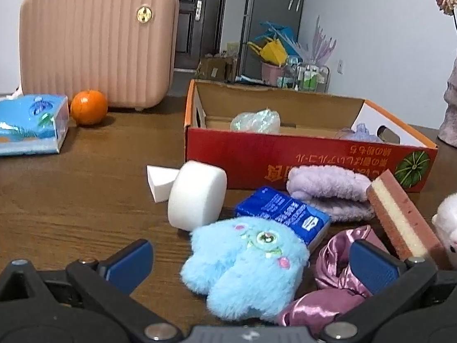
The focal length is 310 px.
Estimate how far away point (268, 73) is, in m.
2.772
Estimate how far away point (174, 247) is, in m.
0.250
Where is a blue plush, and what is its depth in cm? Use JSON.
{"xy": [248, 263], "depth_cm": 19.8}
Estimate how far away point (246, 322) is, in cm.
19.2
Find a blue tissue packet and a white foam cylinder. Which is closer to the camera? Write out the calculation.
Blue tissue packet: pixel (308, 222), depth ≈ 26.3 cm
White foam cylinder: pixel (198, 190), depth ≈ 23.8 cm
Comparison: 23.8 < 26.3
Answer: white foam cylinder
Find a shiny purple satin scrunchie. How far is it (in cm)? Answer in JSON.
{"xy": [340, 291], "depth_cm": 16.5}
